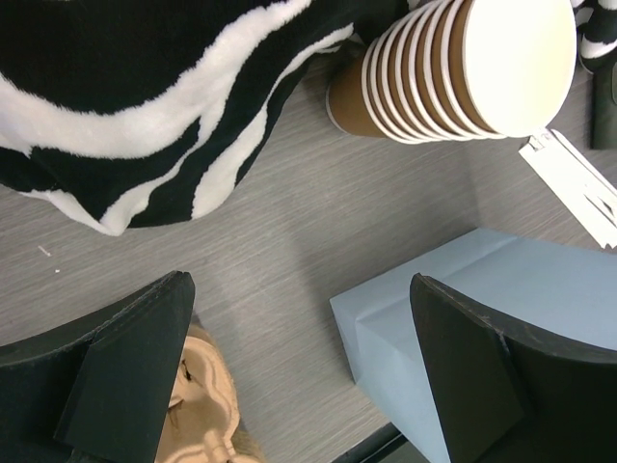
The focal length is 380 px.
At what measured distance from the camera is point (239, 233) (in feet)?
1.13

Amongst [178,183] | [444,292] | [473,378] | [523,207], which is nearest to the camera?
[473,378]

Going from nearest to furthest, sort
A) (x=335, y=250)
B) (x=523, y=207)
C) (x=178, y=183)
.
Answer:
(x=178, y=183) → (x=335, y=250) → (x=523, y=207)

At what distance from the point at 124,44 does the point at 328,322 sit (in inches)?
11.90

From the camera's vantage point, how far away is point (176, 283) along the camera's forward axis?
131mm

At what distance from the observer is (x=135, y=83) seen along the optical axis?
189mm

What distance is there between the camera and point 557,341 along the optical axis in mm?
80

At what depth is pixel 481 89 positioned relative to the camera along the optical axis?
0.20 metres

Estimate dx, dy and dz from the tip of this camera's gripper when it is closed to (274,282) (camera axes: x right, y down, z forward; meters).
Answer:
(-0.030, 0.028, 0.214)

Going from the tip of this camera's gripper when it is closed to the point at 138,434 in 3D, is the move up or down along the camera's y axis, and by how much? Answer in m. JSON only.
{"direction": "down", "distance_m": 0.036}

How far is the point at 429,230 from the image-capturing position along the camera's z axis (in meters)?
0.43

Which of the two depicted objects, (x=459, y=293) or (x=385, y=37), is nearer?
(x=459, y=293)

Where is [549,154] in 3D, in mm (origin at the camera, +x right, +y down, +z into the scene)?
(306, -100, 477)

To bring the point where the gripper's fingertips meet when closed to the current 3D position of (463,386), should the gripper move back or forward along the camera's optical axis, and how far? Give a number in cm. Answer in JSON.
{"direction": "back", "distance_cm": 4.9}

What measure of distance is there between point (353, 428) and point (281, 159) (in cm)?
31.0

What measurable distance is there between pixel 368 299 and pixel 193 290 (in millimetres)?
243

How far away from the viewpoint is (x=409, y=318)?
320 millimetres

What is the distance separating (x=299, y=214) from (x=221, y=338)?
0.14 meters

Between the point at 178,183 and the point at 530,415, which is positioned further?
the point at 178,183

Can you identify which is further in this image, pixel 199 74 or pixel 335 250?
pixel 335 250

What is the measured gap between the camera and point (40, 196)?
26.2 centimetres

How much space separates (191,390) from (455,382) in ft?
0.86

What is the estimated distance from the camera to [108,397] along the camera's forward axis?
0.282ft

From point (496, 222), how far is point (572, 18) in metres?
0.28

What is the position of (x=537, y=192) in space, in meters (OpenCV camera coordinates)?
(0.295, -0.053, 0.485)

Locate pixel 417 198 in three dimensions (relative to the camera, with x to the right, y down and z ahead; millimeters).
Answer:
(119, -39, 414)

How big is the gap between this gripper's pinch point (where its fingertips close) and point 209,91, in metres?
0.13
